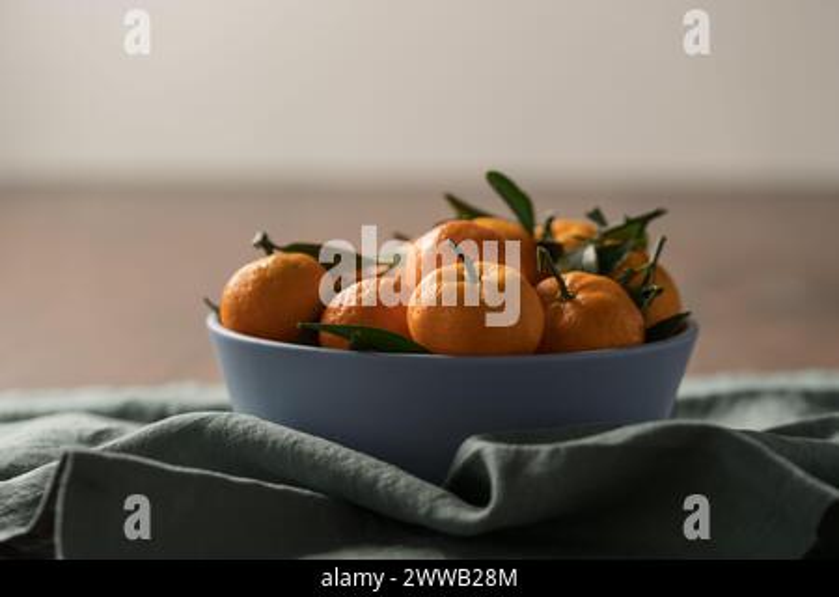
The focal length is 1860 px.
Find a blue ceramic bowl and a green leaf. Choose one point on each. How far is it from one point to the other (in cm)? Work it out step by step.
Blue ceramic bowl: at (442, 394), depth ≈ 74.3 cm
Green leaf: at (368, 338), depth ≈ 75.0 cm
Gap in the image plane ≈ 3.7 cm
Depth gap = 75.0 - 74.3 = 0.7 cm
Total distance = √(gap in the image plane² + depth gap²) = √(3.7² + 0.7²) = 3.8 cm
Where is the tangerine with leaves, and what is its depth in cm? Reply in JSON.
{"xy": [474, 314], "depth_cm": 74.0}
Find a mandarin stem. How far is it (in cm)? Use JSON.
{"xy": [556, 275], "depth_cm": 76.6}
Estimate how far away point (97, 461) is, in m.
0.68
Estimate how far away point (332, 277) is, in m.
0.80
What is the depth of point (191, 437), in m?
0.75
